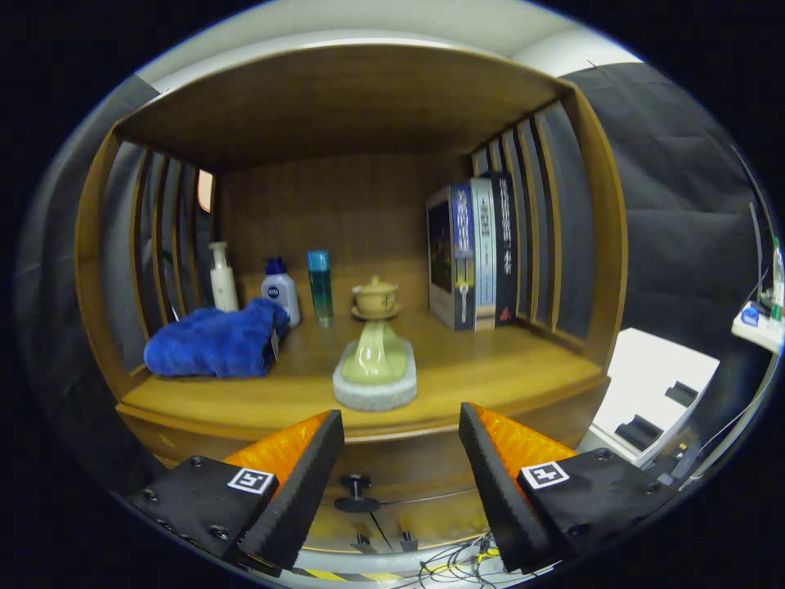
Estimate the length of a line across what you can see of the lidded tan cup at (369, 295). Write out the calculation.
True span ≈ 7.3 cm
Opposite edges: (354, 296), (396, 294)
Span in the image = √((396 − 354)² + (296 − 294)²) = 42 px
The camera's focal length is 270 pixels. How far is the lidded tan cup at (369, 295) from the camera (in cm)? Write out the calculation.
Distance = focal length × true span / span in the image = 270 × 7.3 / 42 = 46.9 cm
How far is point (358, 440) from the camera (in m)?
0.178
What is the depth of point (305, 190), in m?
0.465
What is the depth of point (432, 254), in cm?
49.1
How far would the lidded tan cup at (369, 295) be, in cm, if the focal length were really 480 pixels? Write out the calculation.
Distance = focal length × true span / span in the image = 480 × 7.3 / 42 = 83.4 cm
